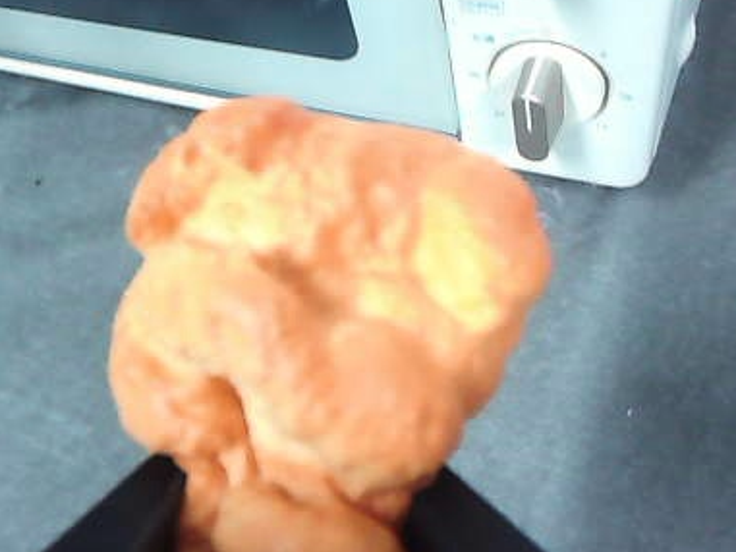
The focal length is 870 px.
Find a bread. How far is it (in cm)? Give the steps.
Position in the image: (335, 288)
Opposite edges: (110, 377), (450, 451)
Apparent size = sqrt((450 - 110)^2 + (451 - 377)^2) = 348 px
Actual size ≈ 3.8 cm
Distance = focal length * actual size / apparent size = 870 * 3.8 / 348 = 9.5 cm
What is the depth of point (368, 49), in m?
0.301
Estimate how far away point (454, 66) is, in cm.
28.6
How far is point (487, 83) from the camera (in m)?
0.285
